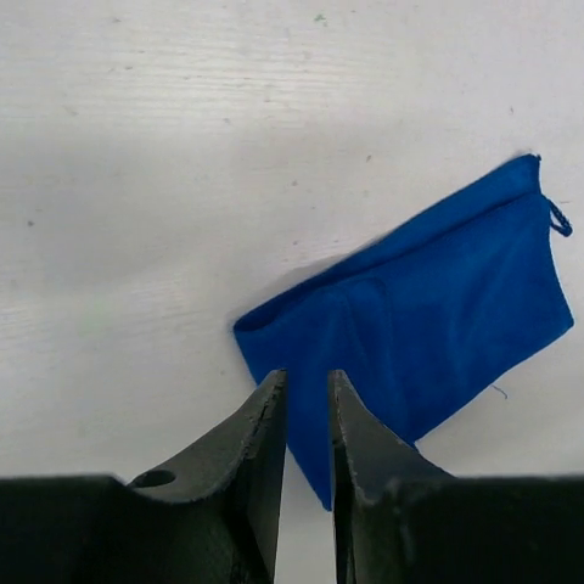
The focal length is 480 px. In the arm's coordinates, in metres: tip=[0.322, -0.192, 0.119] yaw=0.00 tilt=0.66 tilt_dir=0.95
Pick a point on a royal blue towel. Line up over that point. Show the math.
Royal blue towel: pixel (450, 301)
Spot straight below the gripper: (229, 283)
Offset right in the picture ≈ 0.137 m
Offset up in the picture ≈ -0.027 m
Picture right, in the arm's axes = (cos(yaw), sin(yaw)) = (cos(0.00), sin(0.00)) = (1.000, 0.000)
Picture up, in the arm's axes = (-sin(yaw), cos(yaw)) = (0.000, 1.000)
Move = offset right · picture right + offset up · picture up = 0.137 · (1.000, 0.000) + (-0.027) · (0.000, 1.000) = (0.137, -0.027) m
Goal = tip + move = (0.322, -0.192) + (0.137, -0.027) = (0.459, -0.219) m
Distance to move = √(0.137² + (-0.027)²) = 0.140 m
Already lined up (within 0.02 m)? 0.140 ≥ 0.02, so no
